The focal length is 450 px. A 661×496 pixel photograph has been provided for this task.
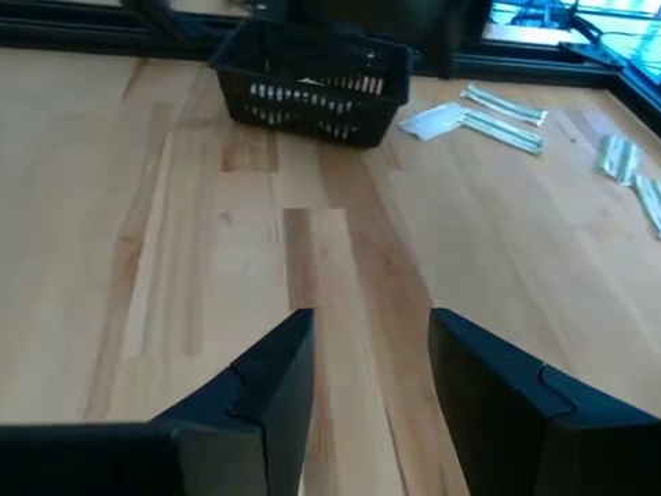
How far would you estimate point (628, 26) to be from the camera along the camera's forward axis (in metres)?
3.228

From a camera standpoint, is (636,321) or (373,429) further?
(636,321)

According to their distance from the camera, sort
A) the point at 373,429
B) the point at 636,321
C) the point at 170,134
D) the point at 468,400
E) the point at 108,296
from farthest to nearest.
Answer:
the point at 170,134, the point at 636,321, the point at 108,296, the point at 373,429, the point at 468,400

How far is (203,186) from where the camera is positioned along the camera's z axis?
1.062ft

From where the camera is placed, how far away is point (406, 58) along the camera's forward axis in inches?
15.56

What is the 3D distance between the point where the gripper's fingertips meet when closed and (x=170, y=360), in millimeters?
157

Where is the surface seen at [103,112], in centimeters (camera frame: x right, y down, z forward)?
(-18.9, -11.3, 37.2)

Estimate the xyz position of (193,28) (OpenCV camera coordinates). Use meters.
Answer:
(-0.137, -0.220, 0.446)

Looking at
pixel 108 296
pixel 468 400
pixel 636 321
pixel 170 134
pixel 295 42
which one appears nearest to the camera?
pixel 468 400

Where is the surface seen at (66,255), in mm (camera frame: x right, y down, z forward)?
(-157, 5, 266)

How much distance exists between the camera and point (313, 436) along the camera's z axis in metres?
0.211

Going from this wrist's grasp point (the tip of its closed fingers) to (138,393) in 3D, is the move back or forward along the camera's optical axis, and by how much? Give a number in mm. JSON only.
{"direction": "forward", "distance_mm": 106}

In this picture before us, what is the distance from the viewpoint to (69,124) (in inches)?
13.95

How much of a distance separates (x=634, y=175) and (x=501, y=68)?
19.1 centimetres

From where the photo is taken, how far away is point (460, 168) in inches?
14.95

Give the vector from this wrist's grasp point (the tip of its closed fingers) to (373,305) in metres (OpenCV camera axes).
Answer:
(0.014, 0.016, 0.160)

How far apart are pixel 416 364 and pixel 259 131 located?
238 mm

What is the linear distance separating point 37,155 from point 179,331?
0.193 meters

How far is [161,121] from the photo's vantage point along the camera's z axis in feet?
1.224

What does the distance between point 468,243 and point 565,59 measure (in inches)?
15.44

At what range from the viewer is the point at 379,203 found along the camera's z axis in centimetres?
33.5

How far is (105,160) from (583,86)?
52.8 cm

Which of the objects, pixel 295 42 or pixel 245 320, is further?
pixel 295 42

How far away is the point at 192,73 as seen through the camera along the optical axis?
43.4 centimetres

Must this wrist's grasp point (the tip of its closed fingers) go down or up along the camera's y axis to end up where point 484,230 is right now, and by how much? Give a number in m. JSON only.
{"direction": "up", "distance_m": 0.031}

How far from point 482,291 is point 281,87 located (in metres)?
0.214

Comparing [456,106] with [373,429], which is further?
[456,106]
